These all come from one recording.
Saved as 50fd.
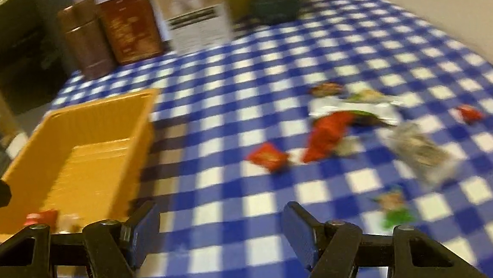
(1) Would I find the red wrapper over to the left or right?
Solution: right
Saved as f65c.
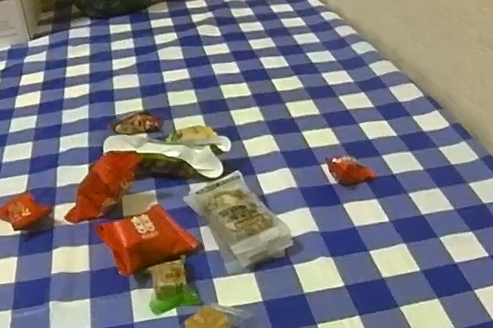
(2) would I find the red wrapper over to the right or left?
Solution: left
